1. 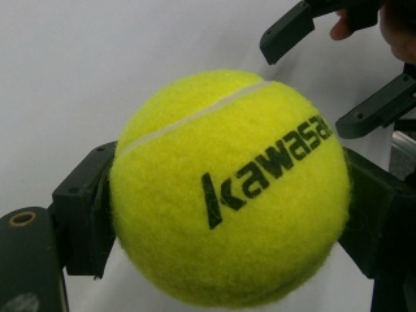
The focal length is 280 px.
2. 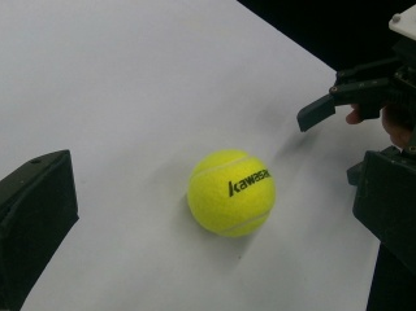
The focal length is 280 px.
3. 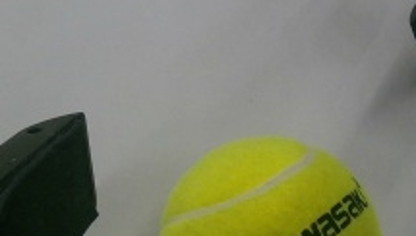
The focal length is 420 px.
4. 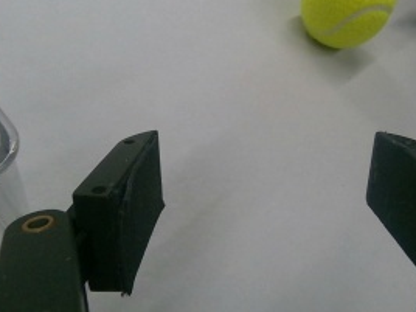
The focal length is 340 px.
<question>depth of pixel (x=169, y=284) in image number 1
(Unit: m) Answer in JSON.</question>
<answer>{"answer_m": 0.054}</answer>
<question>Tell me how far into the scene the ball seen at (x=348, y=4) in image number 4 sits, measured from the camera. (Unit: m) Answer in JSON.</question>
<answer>{"answer_m": 0.211}</answer>
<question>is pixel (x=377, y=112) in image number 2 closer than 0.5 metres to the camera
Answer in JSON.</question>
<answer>{"answer": true}</answer>
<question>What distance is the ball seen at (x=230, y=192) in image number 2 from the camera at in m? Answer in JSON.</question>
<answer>{"answer_m": 0.189}</answer>
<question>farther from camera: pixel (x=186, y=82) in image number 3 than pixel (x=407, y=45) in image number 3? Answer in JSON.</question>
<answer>{"answer": false}</answer>
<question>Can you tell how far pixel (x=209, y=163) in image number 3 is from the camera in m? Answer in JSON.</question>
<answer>{"answer_m": 0.115}</answer>
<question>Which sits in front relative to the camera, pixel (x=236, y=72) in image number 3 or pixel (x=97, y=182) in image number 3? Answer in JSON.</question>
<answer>{"answer": "pixel (x=97, y=182) in image number 3"}</answer>
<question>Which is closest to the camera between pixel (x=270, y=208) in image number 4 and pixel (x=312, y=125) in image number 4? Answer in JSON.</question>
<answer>{"answer": "pixel (x=270, y=208) in image number 4"}</answer>
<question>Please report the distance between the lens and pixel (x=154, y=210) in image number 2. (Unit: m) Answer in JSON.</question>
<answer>{"answer_m": 0.227}</answer>
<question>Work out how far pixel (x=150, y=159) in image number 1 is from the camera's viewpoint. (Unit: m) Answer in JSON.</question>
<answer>{"answer_m": 0.051}</answer>
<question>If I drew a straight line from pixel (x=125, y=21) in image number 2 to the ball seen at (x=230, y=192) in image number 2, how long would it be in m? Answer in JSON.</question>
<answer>{"answer_m": 0.271}</answer>
